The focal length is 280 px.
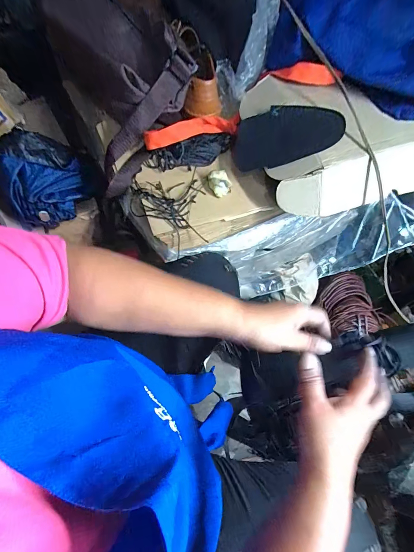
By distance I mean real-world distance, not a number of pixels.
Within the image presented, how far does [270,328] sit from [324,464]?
14.1 cm

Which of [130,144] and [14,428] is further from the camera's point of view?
[130,144]

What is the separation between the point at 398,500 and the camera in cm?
42.1

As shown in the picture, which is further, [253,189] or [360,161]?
[253,189]

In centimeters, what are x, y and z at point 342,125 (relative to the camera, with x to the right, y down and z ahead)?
(19.3, -20.5, 45.8)

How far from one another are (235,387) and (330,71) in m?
0.701

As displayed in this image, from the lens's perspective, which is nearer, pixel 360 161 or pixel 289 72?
pixel 360 161

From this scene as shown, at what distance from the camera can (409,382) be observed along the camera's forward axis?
2.692ft

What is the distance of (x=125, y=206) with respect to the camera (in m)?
0.502

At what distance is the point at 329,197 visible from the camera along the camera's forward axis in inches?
18.32

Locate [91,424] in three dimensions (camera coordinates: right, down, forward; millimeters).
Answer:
(-80, 104, 172)

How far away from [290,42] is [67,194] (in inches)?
16.90

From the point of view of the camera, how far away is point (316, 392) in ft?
0.882

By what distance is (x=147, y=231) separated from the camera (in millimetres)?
481

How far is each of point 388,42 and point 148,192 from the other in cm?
44.1

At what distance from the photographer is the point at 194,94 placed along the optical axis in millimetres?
498

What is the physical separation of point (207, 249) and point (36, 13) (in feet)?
1.801

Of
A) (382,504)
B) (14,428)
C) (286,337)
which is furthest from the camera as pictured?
(382,504)

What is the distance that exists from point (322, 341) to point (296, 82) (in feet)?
1.357

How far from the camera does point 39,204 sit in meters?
0.497

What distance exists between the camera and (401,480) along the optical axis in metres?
0.433

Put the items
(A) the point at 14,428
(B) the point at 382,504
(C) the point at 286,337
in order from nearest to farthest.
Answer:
(A) the point at 14,428, (C) the point at 286,337, (B) the point at 382,504

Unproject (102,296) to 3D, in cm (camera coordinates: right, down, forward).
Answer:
(-11.2, 2.7, 29.2)
